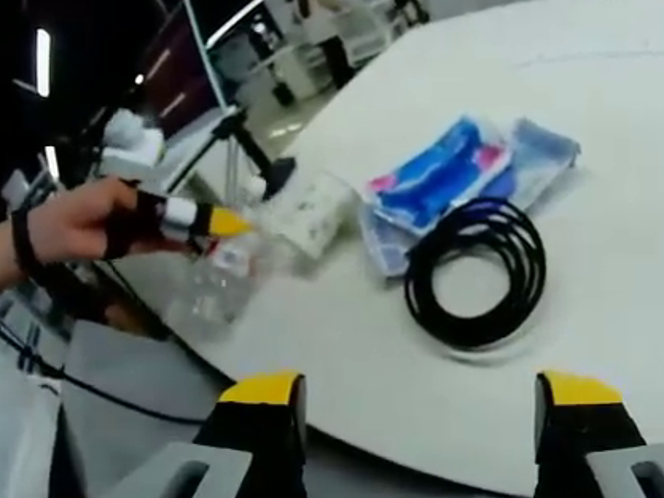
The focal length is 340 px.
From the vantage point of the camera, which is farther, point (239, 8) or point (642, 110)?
point (239, 8)

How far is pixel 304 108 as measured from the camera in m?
3.879

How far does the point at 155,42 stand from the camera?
569 mm

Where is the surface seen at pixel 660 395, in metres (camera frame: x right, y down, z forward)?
(0.170, 0.088, 0.105)

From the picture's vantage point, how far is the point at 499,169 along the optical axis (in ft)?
0.901

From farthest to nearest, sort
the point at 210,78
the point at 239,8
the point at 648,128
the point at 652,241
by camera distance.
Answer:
the point at 239,8 → the point at 210,78 → the point at 648,128 → the point at 652,241

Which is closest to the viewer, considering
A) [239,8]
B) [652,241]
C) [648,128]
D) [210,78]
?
[652,241]

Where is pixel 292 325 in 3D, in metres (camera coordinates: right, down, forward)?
(-0.040, 0.073, 0.322)

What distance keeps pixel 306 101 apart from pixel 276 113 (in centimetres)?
61.8

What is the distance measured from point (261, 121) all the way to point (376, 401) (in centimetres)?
476.8

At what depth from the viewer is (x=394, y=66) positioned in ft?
2.457

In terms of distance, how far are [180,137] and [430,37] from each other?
73.2 cm

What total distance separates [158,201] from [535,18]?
2.796 feet

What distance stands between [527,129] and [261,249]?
0.318m

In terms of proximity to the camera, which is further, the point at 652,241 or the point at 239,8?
the point at 239,8

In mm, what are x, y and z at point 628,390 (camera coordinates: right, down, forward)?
(156, 85, 121)

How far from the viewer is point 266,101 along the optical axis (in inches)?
176.41

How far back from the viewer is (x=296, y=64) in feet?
12.771

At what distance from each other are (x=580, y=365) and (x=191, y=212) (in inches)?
13.59

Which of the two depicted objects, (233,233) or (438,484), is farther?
(233,233)

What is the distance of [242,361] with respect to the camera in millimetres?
329

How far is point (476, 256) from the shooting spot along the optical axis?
0.812 feet

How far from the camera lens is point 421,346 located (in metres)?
0.229
